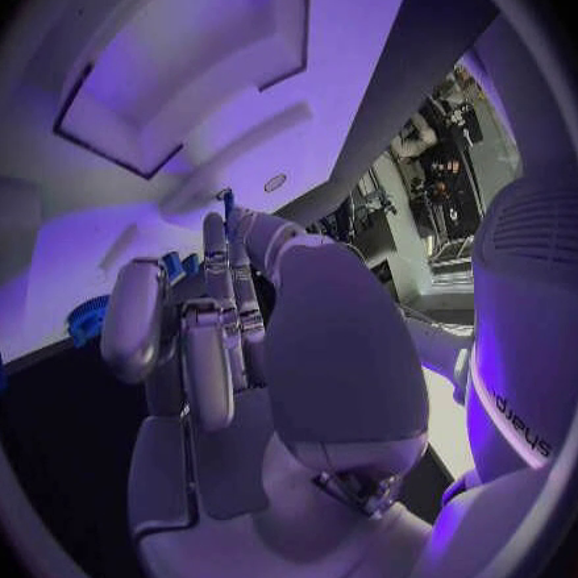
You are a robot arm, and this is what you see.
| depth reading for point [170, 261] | 14.1cm |
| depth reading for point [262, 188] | 15.4cm |
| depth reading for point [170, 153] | 4.8cm |
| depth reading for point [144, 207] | 7.9cm |
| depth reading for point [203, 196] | 10.9cm |
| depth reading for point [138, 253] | 11.0cm |
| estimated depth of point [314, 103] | 8.6cm |
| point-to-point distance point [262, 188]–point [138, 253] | 11.8cm |
